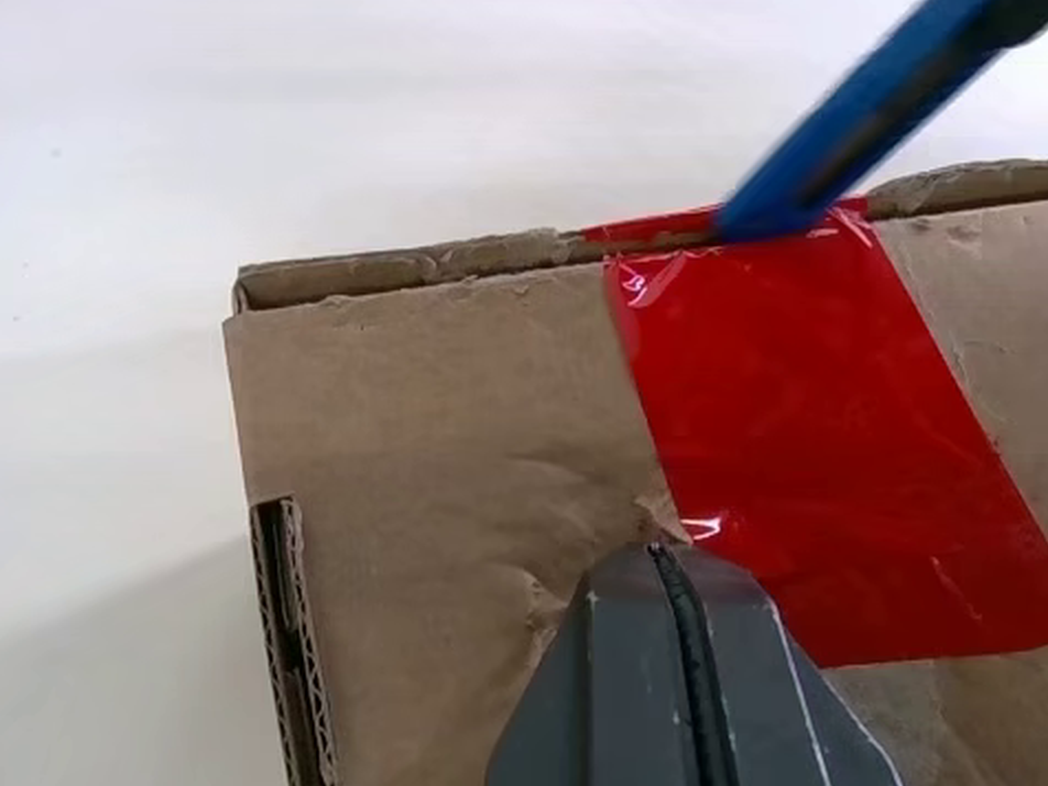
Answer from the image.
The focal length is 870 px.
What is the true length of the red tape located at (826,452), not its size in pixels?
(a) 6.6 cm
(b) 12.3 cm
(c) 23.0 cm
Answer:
a
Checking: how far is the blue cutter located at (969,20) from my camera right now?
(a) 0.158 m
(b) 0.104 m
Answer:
b
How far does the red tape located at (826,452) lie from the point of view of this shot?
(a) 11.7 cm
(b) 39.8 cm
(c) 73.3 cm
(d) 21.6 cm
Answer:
a
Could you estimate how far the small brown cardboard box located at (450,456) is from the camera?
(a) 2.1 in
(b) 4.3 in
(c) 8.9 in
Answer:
b
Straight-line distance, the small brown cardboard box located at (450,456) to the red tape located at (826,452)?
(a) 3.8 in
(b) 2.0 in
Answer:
b
